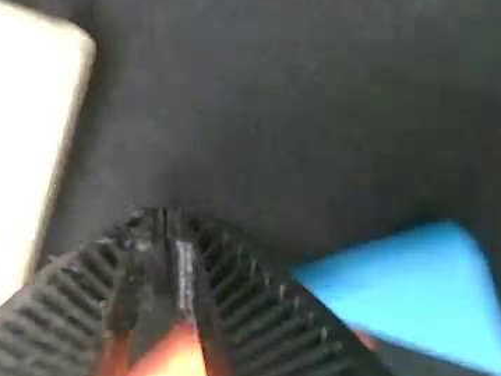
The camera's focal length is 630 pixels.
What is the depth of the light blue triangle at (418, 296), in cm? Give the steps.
Physical span ≈ 2.6 cm
Endpoints: (402, 346), (443, 222)
Apparent span = √((443 − 402)² + (346 − 222)²) = 131 px
Depth = focal length × physical span ÷ apparent span = 630 × 2.6 ÷ 131 = 12.5 cm
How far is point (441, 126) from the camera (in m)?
0.116
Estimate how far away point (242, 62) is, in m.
0.112
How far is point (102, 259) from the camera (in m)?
0.108
